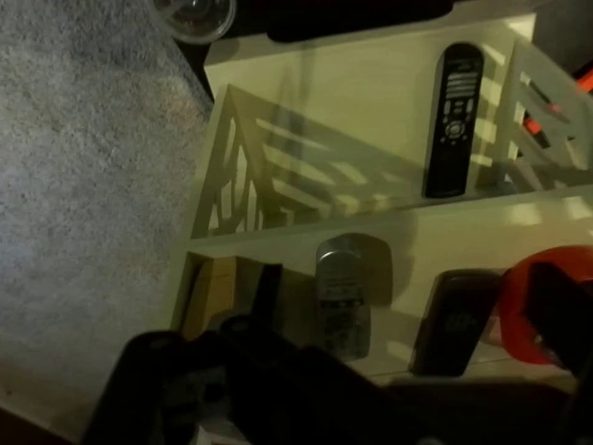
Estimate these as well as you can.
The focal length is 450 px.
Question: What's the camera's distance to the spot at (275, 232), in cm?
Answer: 35.7 cm.

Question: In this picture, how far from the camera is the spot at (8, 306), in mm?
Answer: 1741 mm.

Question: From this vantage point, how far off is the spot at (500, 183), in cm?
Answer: 66.6 cm.

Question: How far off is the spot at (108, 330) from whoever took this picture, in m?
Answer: 1.845 m.

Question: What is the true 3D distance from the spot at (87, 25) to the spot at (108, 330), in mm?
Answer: 1193 mm.

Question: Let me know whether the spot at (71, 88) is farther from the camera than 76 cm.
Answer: Yes.

